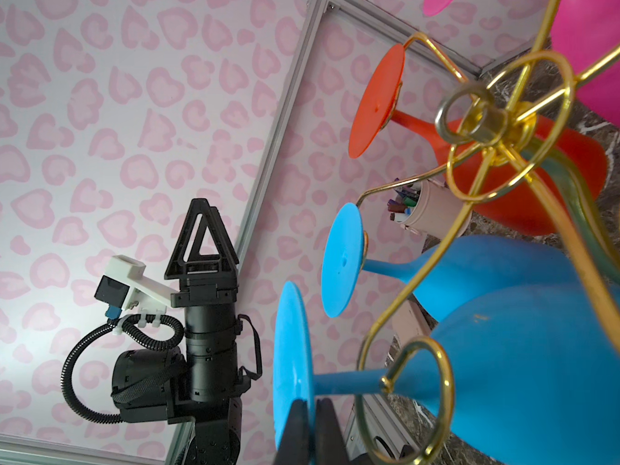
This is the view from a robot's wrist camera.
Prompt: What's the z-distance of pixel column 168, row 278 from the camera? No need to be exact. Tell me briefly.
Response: I'd estimate 0.29 m.

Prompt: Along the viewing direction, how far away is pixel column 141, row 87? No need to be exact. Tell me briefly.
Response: 0.63 m.

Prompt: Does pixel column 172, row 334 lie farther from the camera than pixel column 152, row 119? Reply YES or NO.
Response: NO

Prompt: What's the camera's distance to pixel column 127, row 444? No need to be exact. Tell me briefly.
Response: The depth is 0.66 m.

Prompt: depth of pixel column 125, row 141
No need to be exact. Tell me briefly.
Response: Close to 0.63 m.

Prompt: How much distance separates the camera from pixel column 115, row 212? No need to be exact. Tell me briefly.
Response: I'd estimate 0.64 m.

